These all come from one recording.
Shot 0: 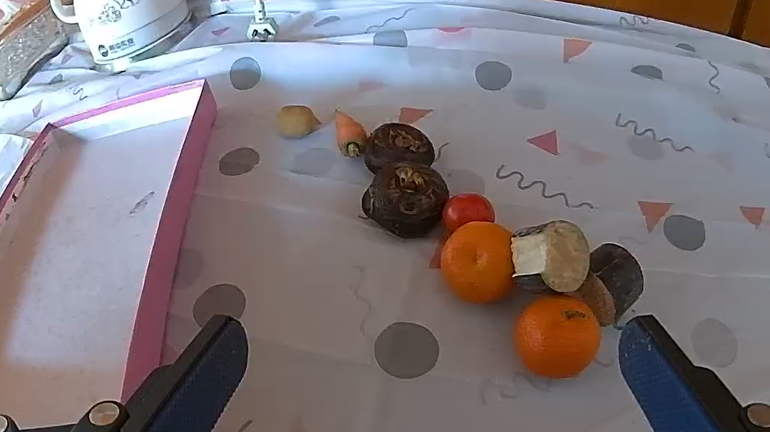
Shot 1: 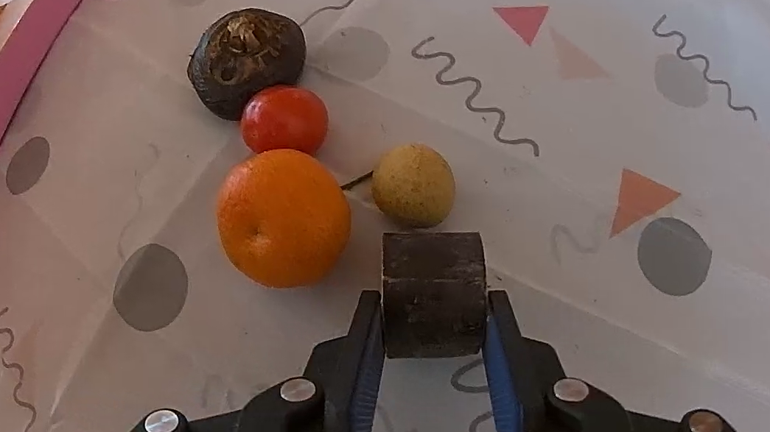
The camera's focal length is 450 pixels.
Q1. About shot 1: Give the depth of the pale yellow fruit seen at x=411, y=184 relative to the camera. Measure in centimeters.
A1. Approximately 13.9 cm.

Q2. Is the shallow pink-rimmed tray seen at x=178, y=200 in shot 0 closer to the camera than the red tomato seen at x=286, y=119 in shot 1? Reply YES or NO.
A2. NO.

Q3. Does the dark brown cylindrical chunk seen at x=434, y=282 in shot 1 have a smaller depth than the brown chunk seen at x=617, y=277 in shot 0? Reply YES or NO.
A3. YES.

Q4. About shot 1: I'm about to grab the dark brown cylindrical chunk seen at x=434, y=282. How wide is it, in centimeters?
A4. Approximately 2.6 cm.

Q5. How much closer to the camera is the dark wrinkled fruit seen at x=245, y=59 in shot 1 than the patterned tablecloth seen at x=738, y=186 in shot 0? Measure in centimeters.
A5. 13.9 cm.

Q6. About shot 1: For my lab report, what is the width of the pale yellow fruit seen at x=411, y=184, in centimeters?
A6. Approximately 2.8 cm.

